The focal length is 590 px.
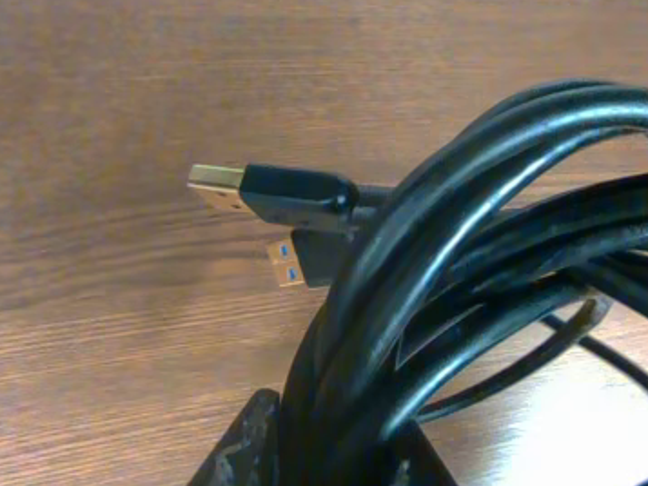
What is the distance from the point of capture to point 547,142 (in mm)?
86

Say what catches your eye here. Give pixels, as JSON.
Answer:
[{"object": "gold-tipped USB plug", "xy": [231, 185]}]

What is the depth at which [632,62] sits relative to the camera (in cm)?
39.5

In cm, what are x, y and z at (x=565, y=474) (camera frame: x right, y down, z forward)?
(13.5, 12.9, 32.9)

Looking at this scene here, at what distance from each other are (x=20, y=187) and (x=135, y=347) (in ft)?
0.307

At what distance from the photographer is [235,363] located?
0.963 feet

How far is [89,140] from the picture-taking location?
294 mm

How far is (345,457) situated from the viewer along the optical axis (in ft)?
0.267

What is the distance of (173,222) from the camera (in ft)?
0.976

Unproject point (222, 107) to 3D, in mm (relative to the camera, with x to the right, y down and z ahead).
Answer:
(-54, -73, 314)

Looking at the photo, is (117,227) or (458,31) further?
(458,31)

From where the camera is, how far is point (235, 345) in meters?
0.295

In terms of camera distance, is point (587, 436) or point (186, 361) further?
point (587, 436)

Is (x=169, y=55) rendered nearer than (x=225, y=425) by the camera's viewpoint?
No

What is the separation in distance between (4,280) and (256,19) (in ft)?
0.618

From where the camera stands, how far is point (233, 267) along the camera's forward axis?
30.1 cm

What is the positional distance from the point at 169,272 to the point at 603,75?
308 millimetres

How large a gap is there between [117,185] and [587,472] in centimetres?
29.9
